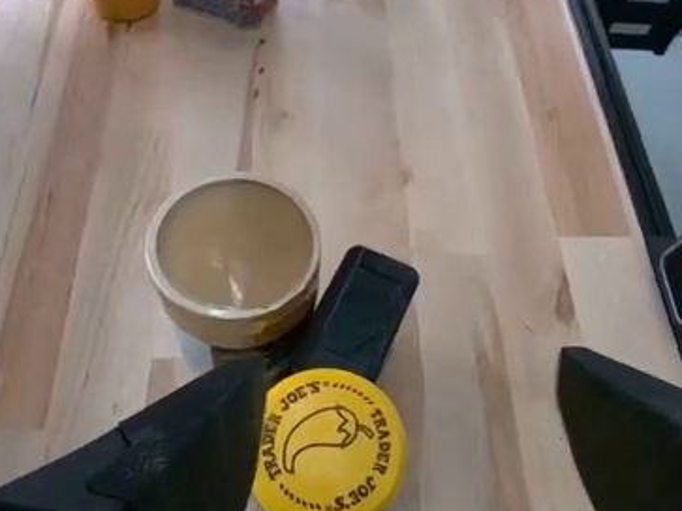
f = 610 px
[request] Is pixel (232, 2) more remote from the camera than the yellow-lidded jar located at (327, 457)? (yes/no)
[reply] Yes.
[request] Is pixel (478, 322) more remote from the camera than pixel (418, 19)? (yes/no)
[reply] No.
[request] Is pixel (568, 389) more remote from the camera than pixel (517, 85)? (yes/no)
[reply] No.
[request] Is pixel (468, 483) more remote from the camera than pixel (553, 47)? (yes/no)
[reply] No.
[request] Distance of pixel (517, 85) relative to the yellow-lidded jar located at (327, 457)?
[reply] 321 mm.
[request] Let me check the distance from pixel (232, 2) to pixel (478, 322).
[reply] 263 mm.
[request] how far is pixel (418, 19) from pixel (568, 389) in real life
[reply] 390 mm.
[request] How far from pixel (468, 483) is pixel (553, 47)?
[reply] 315 mm.
